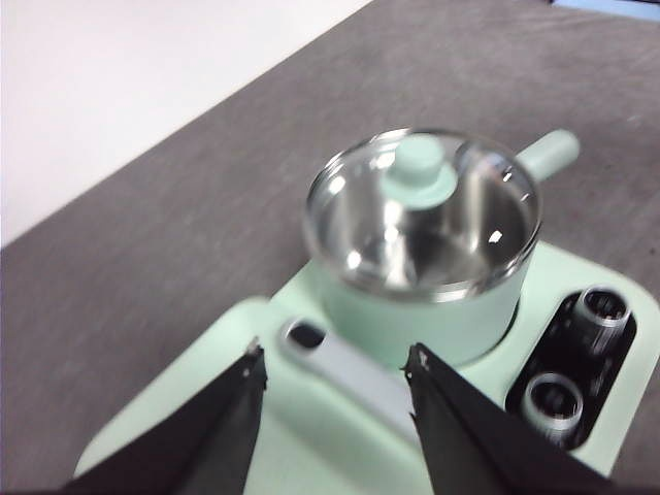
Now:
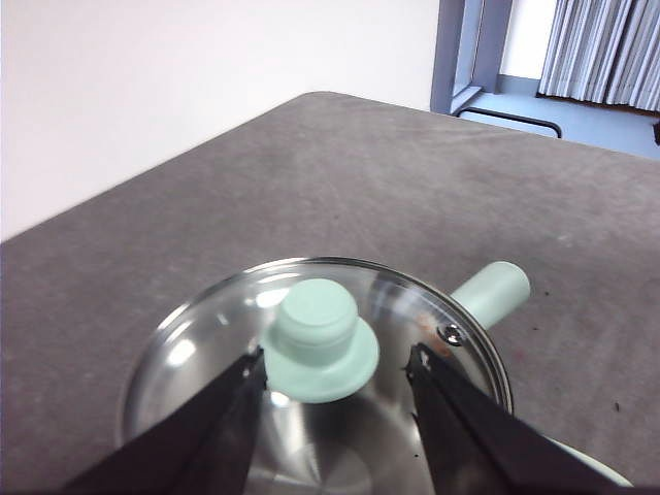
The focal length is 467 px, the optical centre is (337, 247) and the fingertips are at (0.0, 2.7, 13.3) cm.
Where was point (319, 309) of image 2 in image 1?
[421, 152]
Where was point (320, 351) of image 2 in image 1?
[420, 178]
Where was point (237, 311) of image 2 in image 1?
[366, 167]
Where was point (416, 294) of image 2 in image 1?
[484, 149]
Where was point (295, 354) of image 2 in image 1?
[405, 181]
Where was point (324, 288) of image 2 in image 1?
[424, 140]
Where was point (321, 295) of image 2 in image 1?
[422, 144]
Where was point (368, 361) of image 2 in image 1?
[449, 185]
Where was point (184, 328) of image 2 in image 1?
[338, 169]
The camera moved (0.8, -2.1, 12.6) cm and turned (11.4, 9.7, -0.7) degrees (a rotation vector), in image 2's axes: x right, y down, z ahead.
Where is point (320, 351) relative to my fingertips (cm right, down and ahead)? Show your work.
Same point in image 1: (420, 178)
Lens distortion: small
With the camera's turn undone = (420, 178) rotated by (-11.4, -9.7, 0.7) degrees = (340, 273)
Disparity in y = 273 - 351 = -78 px
Pixels from centre = 273 - 247 = 26 px
Depth = (focal length × move down - pixels from centre × move ahead) / disparity = (467 × (-2.1) - 26 × 12.6) / (-78) = (-980.7 - 327.6) / (-78) = -1308.3 / (-78) = 16.8 cm
Right of the camera = (x - centre x) × depth / focal length = (320 - 337) × 16.8 / 467 = -0.6 cm
Down from the camera = (y - centre y) × depth / focal length = (351 - 247) × 16.8 / 467 = 3.7 cm
Offset = (right, down, depth) - fingertips = (-0.6, 3.7, 16.8) - (0.0, 2.7, 13.3) = (-0.6, 1.0, 3.5) cm
Between the fingers? no
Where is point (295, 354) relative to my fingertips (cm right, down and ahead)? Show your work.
Same point in image 1: (405, 181)
Lens distortion: small
With the camera's turn undone = (405, 181) rotated by (-11.4, -9.7, 0.7) degrees = (325, 275)
Disparity in y = 275 - 354 = -79 px
Pixels from centre = 275 - 247 = 28 px
Depth = (focal length × move down - pixels from centre × move ahead) / disparity = (467 × (-2.1) - 28 × 12.6) / (-79) = (-980.7 - 352.8) / (-79) = -1333.5 / (-79) = 16.9 cm
Right of the camera = (x - centre x) × depth / focal length = (295 - 337) × 16.9 / 467 = -1.5 cm
Down from the camera = (y - centre y) × depth / focal length = (354 - 247) × 16.9 / 467 = 3.9 cm
Offset = (right, down, depth) - fingertips = (-1.5, 3.9, 16.9) - (0.0, 2.7, 13.3) = (-1.5, 1.2, 3.6) cm
Between the fingers? no
